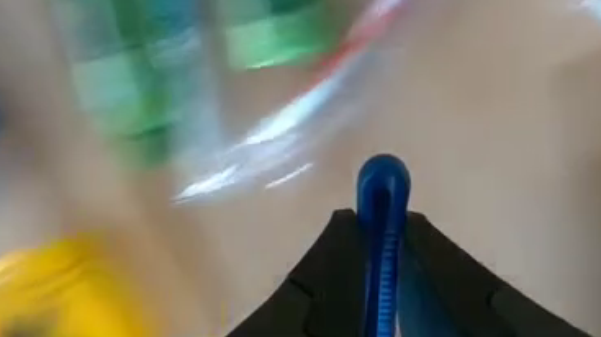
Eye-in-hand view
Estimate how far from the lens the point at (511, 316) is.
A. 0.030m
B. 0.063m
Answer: B
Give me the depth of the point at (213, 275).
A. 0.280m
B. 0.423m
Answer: A
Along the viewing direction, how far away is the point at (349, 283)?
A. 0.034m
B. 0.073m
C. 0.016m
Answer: B
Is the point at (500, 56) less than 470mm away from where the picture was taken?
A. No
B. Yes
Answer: B
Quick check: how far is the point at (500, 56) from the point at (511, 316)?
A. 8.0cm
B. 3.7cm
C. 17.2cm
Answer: C
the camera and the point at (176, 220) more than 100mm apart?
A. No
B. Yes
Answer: B
